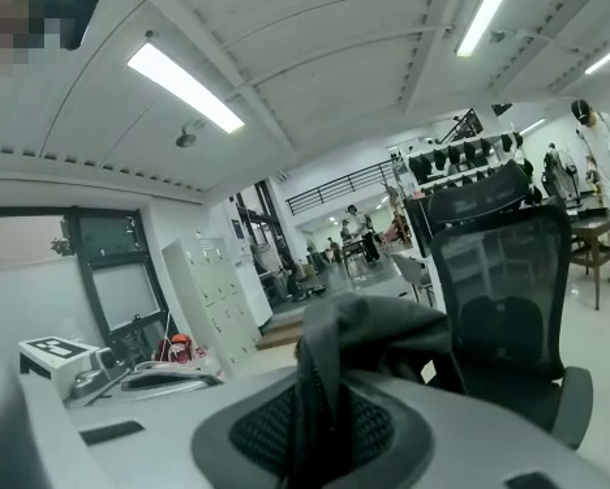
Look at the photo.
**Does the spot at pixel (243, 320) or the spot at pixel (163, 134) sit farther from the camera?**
the spot at pixel (243, 320)

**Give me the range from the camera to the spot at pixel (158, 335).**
It's 2.13 m away.

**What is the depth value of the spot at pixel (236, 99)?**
Estimated at 1.80 m.

